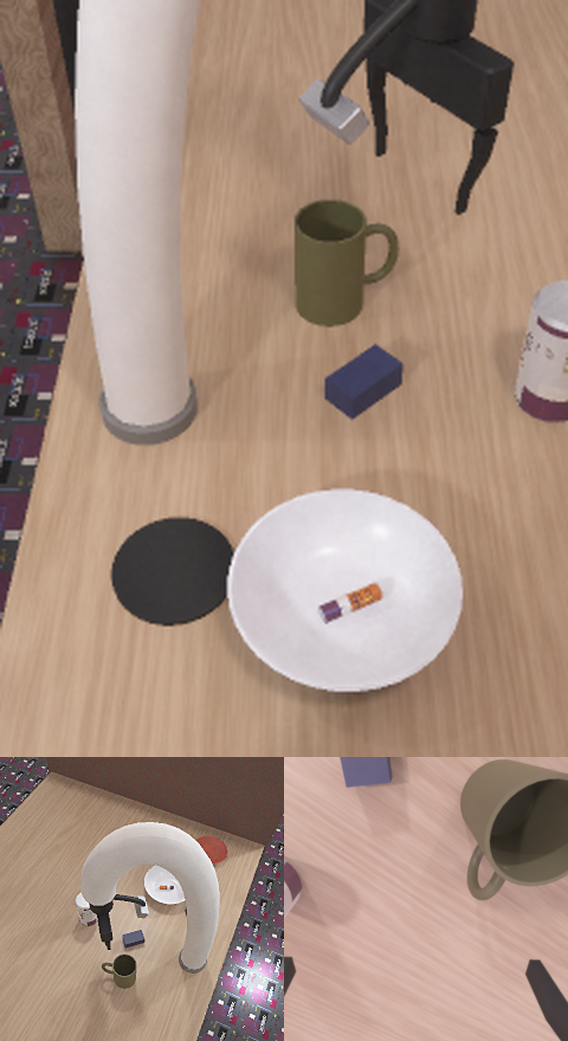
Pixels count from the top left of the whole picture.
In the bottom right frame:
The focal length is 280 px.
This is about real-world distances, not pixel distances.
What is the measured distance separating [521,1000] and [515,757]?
1.038 feet

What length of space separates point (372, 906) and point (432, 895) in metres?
0.069

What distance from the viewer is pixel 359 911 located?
0.321 m

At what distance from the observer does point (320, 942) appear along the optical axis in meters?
0.342

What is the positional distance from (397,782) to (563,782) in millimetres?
137

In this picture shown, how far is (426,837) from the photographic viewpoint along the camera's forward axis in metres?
0.281

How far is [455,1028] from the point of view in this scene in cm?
43.3

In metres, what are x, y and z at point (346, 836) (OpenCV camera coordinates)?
(-0.079, -0.062, 0.277)

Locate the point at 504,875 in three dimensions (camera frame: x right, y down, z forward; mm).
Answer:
(51, -15, 187)

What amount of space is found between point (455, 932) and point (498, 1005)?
148mm

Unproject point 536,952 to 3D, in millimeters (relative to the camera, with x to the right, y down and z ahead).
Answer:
(139, 68, 361)

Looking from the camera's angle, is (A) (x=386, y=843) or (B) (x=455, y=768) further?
(A) (x=386, y=843)

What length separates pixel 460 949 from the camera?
355 millimetres

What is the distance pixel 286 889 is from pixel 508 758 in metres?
0.235

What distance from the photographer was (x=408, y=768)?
9.80 inches

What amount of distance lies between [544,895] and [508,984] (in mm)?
139

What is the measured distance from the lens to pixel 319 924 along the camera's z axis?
1.079 ft

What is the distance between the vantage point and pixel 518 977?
1.255 feet

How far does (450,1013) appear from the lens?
0.415 metres
